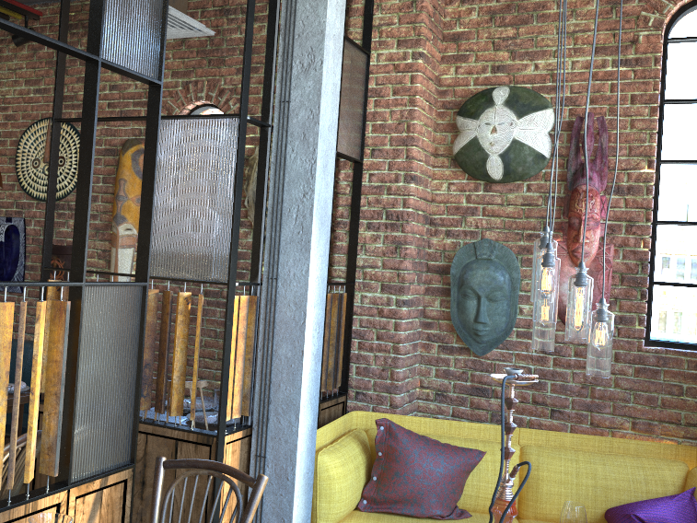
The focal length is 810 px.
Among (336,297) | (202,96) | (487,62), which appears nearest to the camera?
(336,297)

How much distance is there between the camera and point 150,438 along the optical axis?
3.25m

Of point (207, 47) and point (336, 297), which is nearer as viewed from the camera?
point (336, 297)

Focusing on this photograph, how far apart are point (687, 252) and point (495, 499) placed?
6.84ft

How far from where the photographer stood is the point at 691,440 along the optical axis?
424 centimetres

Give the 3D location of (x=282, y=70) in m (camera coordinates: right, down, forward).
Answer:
(-0.28, -0.80, 3.37)

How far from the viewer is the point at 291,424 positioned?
331 cm

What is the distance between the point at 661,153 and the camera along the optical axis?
4417mm

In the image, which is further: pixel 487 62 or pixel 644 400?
pixel 487 62

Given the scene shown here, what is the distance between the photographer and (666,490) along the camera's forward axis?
4.03m

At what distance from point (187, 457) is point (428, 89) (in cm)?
242

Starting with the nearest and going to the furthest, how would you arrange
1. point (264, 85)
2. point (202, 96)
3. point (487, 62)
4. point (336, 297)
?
point (264, 85) < point (336, 297) < point (487, 62) < point (202, 96)

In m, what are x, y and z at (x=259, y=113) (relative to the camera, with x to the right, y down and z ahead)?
(-0.57, -0.94, 5.10)

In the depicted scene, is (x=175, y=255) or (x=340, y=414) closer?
(x=175, y=255)

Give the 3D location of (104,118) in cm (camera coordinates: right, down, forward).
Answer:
(-104, -62, 337)

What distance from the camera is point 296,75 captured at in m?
3.34

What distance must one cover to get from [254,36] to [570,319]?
3103 mm

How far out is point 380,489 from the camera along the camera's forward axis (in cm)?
385

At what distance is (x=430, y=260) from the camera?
469cm

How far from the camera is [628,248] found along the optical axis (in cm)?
435

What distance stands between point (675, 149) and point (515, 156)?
78 centimetres

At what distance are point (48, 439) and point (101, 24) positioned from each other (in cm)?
122

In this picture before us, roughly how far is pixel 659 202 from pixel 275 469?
2.46 metres
